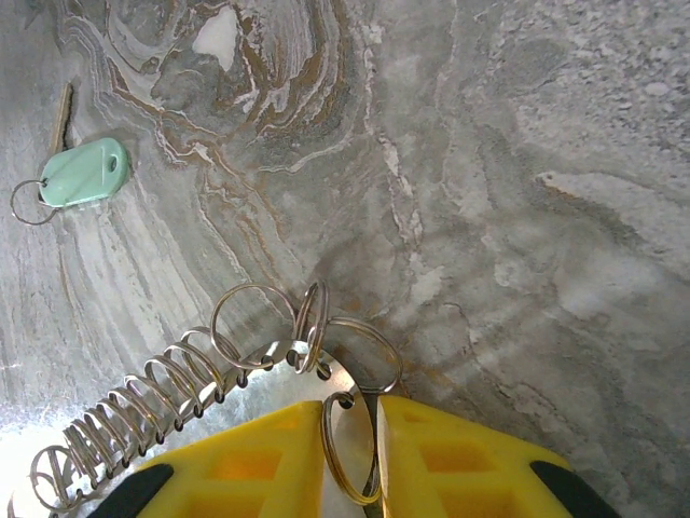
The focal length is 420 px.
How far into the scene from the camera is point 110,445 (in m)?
0.14

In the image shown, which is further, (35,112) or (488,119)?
(35,112)

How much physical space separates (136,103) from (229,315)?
0.295 feet

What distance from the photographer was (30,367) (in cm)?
17.6

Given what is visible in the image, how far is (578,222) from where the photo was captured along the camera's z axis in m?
0.08

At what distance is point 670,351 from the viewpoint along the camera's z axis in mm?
73

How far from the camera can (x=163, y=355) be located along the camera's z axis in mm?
135

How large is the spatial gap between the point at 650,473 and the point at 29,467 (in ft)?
0.69

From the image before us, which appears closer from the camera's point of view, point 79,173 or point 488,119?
point 488,119

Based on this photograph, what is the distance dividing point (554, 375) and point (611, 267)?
0.076 feet

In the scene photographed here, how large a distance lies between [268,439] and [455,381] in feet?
0.14

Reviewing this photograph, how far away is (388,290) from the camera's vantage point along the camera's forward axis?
0.327 feet

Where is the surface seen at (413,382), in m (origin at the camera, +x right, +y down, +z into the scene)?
(0.015, 0.028, 0.095)

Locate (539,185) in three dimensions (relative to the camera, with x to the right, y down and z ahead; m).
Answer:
(0.039, -0.015, 0.085)

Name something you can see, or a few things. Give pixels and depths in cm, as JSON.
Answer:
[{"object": "key", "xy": [86, 173], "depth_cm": 15.9}]

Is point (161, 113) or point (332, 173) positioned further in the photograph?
point (161, 113)

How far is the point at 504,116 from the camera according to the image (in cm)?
9.0

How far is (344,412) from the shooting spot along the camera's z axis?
9.8cm
